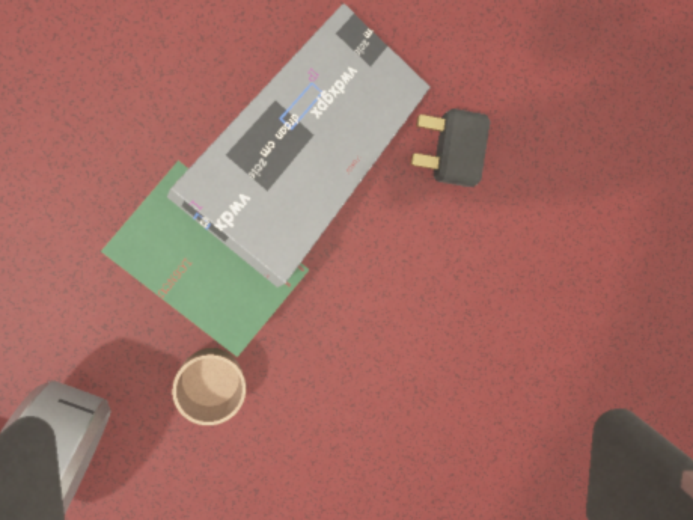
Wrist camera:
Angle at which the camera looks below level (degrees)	77
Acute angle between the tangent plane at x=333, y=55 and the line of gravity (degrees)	69
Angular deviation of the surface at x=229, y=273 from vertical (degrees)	90
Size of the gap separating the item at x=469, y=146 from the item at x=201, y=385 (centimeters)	15
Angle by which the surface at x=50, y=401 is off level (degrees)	73
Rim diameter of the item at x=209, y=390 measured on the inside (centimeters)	3
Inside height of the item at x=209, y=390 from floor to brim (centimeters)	2
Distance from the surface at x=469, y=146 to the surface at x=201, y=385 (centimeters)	20
